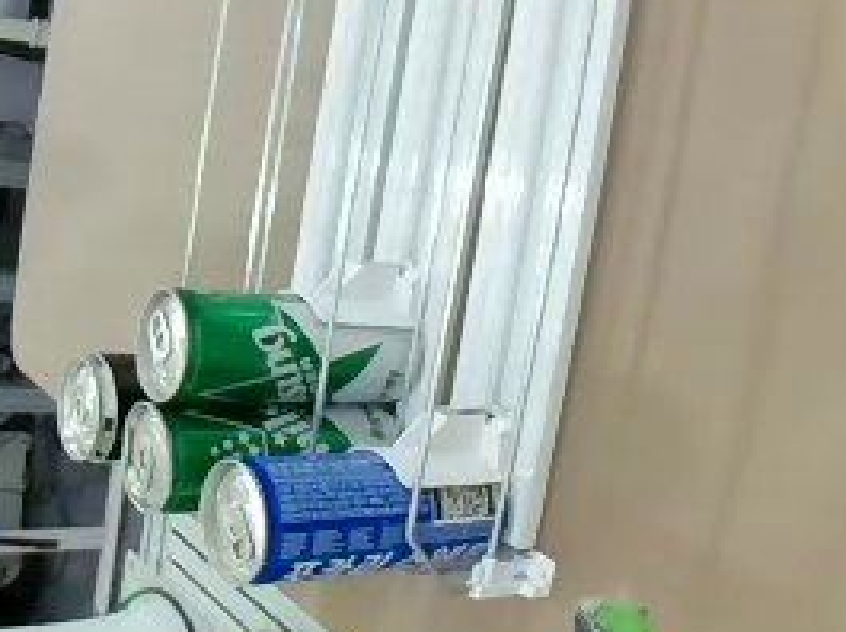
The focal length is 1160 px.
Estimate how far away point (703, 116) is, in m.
0.448
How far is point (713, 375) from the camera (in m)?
0.443
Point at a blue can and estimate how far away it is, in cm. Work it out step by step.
Pixel: (285, 518)
Edges: (348, 454), (355, 572)
Size in pixels = √((355 - 348)² + (572 - 454)²) = 118 px
Actual size ≈ 4.8 cm
Distance from the camera = focal length · actual size / size in pixels = 1160 · 4.8 / 118 = 47.2 cm
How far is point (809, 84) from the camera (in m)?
0.405
